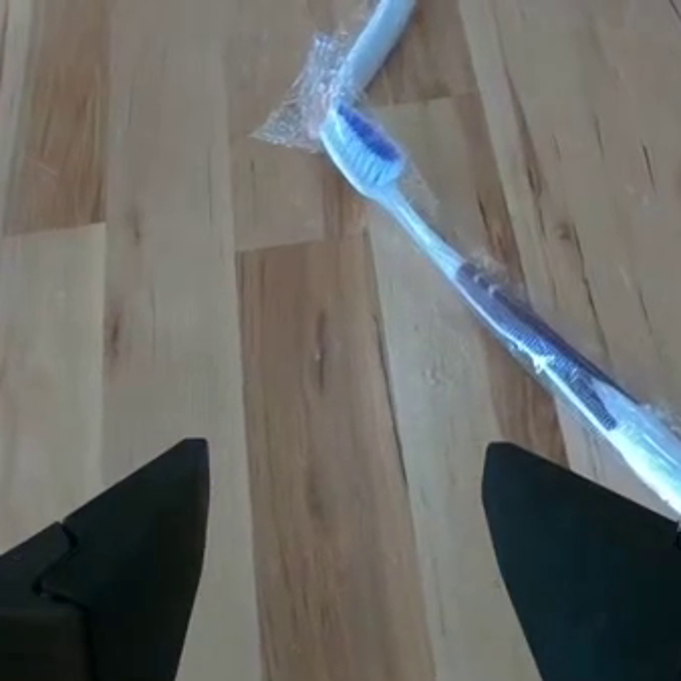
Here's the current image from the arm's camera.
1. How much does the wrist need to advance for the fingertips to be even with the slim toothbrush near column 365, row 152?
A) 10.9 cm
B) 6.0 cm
A
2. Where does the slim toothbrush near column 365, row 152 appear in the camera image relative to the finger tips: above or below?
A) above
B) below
A
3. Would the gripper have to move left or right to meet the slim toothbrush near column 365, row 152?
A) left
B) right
B
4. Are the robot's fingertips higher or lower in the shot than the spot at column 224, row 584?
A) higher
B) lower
A
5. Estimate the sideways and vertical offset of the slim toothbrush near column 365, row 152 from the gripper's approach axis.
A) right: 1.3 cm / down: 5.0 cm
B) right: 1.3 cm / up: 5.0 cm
B
